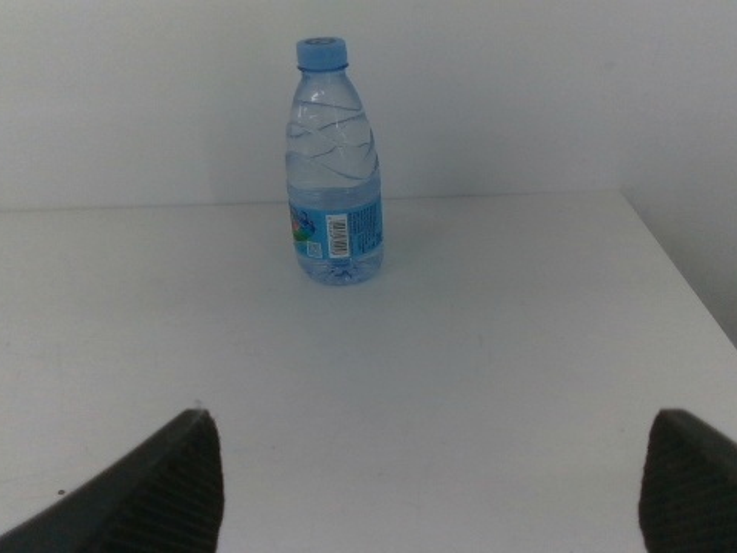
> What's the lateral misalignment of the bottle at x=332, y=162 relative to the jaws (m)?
0.049 m left
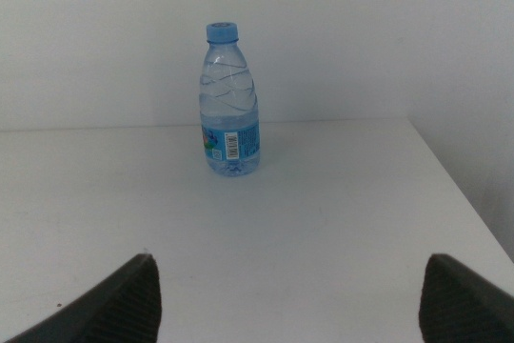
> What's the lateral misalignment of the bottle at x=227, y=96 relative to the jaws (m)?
0.051 m left
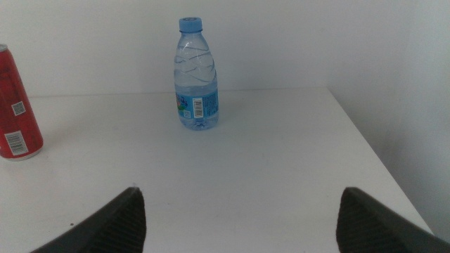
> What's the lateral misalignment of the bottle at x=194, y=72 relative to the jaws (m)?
0.052 m left
